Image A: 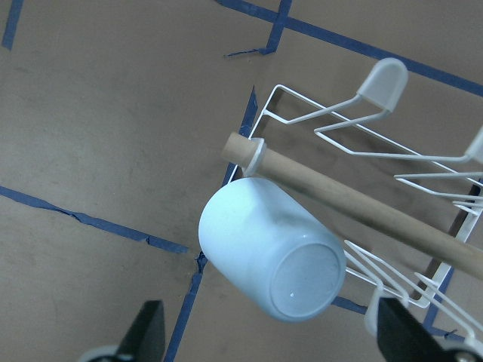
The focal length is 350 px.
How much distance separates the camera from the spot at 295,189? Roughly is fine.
0.17 m
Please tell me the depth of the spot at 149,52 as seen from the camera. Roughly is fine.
0.33 m
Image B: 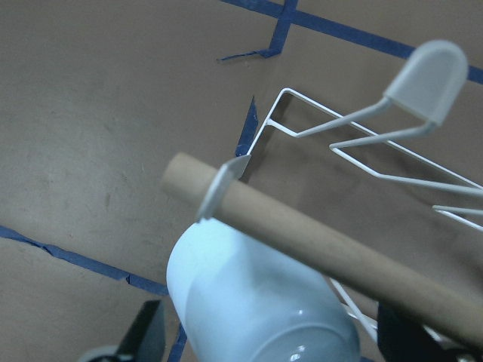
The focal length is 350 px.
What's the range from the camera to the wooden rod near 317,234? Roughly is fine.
0.11 m
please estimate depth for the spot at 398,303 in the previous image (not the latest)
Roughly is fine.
0.14 m
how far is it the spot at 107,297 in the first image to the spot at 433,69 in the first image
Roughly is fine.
0.39 m
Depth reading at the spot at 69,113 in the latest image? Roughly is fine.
0.28 m
